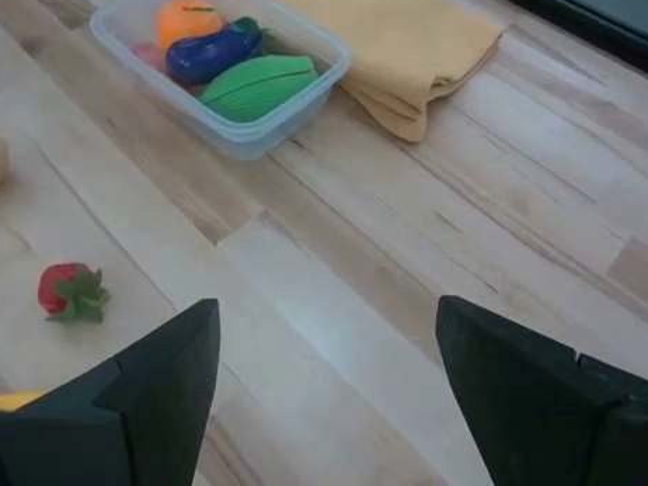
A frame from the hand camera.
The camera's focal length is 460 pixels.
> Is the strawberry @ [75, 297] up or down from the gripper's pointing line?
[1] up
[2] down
2
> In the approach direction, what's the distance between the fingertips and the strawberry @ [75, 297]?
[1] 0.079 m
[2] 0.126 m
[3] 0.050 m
2
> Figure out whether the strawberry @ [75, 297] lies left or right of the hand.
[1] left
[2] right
1
